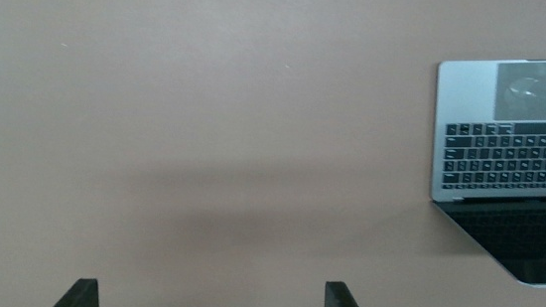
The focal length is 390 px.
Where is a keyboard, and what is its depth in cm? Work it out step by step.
Pixel: (486, 154)
Endpoints: (496, 123), (496, 188)
Apparent span = 188 - 123 = 65 px
True span: about 9.9 cm
Distance from the camera = focal length * true span / apparent span = 390 * 9.9 / 65 = 59.4 cm
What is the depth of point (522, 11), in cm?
54.6
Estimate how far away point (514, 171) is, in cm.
57.7
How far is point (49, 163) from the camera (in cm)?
58.8
